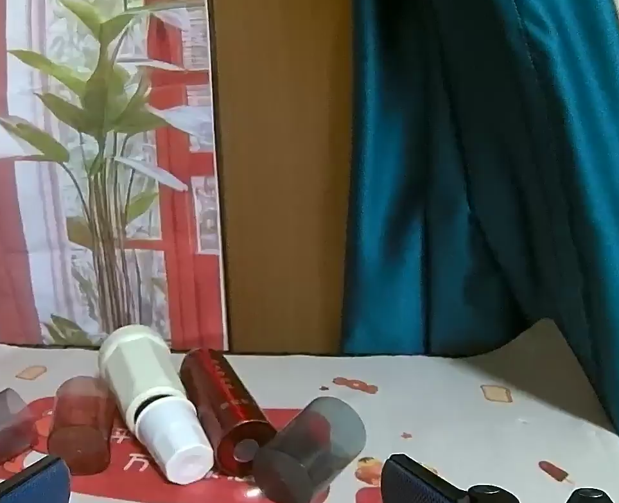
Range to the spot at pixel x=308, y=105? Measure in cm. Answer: around 69.9 cm
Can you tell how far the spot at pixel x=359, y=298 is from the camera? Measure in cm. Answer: around 68.4 cm
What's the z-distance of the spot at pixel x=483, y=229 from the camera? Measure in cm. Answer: around 58.6 cm
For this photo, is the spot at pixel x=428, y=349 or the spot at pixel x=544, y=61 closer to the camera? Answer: the spot at pixel x=544, y=61
